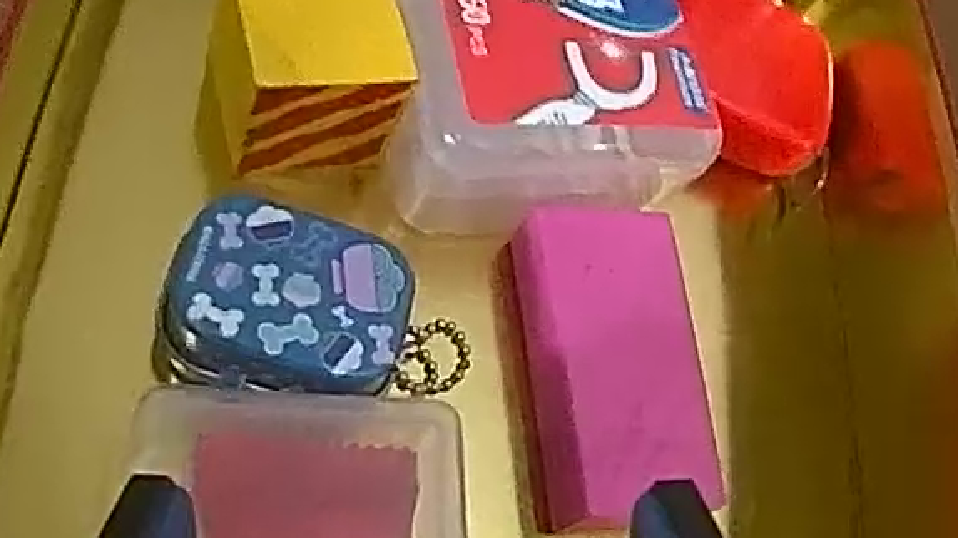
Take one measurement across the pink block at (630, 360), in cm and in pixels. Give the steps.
Real size ≈ 3.5 cm
Opposite edges: (518, 378), (697, 351)
Apparent size = √((697 − 518)² + (378 − 351)²) = 181 px
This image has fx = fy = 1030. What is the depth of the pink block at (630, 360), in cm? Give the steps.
Depth = focal length × real size / apparent size = 1030 × 3.5 / 181 = 19.9 cm
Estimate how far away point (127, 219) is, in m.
0.196
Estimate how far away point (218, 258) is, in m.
0.169
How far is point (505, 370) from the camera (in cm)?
20.1
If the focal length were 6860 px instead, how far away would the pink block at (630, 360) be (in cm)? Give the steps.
Depth = focal length × real size / apparent size = 6860 × 3.5 / 181 = 132.7 cm
